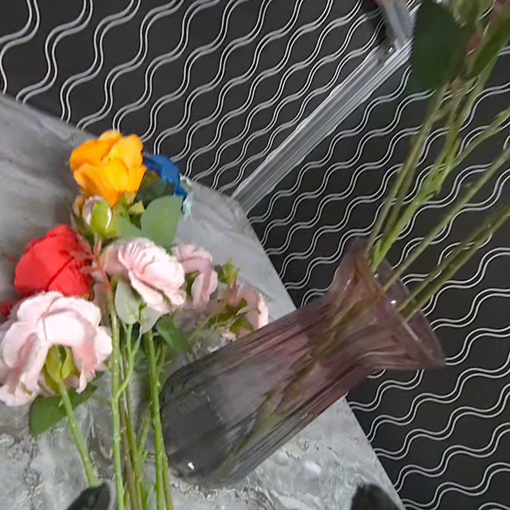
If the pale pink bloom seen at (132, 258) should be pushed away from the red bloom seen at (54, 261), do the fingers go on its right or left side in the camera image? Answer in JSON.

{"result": "left"}

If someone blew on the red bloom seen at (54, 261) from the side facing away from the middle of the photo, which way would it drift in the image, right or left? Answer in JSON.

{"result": "right"}

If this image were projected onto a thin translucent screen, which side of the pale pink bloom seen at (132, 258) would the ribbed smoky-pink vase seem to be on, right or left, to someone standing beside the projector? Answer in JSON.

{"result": "right"}

